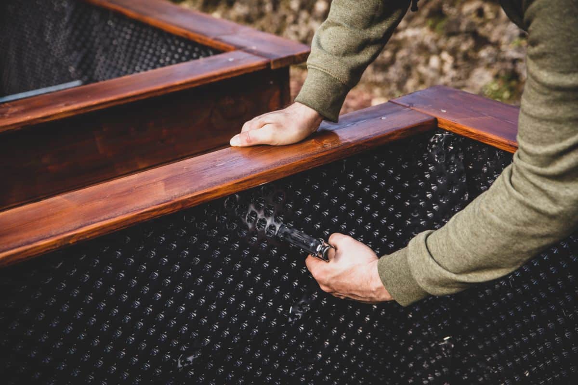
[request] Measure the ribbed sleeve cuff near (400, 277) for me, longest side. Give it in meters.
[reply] About 0.085 m
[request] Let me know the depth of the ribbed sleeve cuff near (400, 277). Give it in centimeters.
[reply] About 112.5 cm
